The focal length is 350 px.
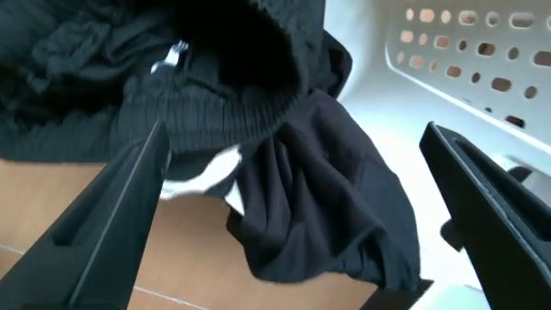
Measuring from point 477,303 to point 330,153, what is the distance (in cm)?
52.6

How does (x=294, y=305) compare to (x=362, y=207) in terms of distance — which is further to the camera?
(x=294, y=305)

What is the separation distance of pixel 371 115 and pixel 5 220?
58.0cm

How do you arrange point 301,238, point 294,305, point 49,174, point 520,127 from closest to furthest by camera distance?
point 301,238 < point 520,127 < point 49,174 < point 294,305

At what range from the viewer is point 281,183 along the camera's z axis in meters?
0.32

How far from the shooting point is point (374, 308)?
0.82 m

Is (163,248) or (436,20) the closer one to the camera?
(436,20)

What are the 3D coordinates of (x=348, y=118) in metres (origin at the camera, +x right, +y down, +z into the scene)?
(0.095, -0.047, 0.452)

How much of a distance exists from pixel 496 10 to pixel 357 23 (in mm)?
196

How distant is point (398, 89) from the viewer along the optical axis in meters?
0.51

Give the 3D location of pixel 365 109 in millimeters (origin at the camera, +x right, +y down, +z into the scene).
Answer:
(135, -68, 527)

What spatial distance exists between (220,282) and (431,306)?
45.0 centimetres

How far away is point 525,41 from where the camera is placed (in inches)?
14.20

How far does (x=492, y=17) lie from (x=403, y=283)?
1.024 ft

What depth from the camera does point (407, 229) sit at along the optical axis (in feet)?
1.10

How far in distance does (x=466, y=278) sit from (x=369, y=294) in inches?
20.73

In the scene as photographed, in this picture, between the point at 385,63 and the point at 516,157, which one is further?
the point at 385,63

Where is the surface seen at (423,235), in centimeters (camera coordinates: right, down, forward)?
(15.2, 8.2, 35.8)

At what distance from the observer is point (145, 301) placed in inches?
25.58

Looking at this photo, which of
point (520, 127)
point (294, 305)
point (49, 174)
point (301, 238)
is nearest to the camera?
point (301, 238)

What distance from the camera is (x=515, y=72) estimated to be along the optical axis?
0.38 meters

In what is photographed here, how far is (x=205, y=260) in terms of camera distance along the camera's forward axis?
0.65 metres

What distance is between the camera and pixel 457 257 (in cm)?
34.9
